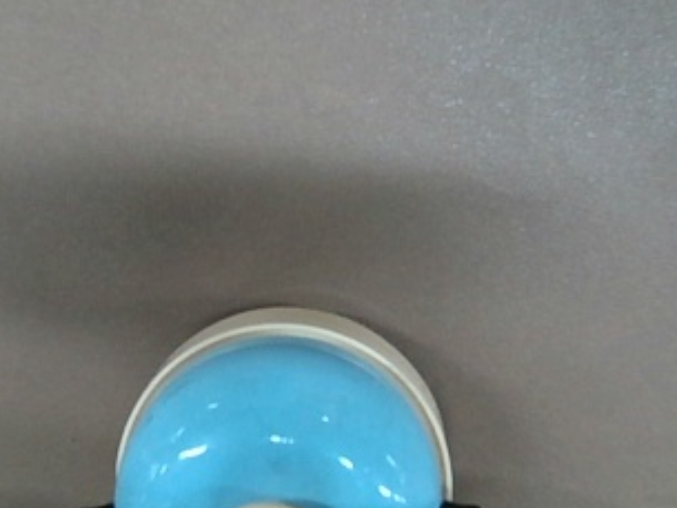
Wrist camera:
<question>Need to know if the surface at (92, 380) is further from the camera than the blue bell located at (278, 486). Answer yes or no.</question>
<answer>Yes.</answer>
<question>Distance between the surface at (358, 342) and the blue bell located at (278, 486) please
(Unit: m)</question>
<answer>The distance separating the surface at (358, 342) and the blue bell located at (278, 486) is roughly 0.034 m.</answer>
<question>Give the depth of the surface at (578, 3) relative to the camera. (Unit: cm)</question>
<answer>The surface at (578, 3) is at a depth of 16.4 cm.</answer>
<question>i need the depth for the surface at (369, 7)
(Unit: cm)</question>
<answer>Looking through the camera, the surface at (369, 7) is about 16.6 cm away.</answer>
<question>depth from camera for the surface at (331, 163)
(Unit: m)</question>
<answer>In camera coordinates, the surface at (331, 163) has a depth of 0.170 m.</answer>
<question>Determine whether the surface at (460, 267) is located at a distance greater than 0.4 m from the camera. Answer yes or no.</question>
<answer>No.</answer>
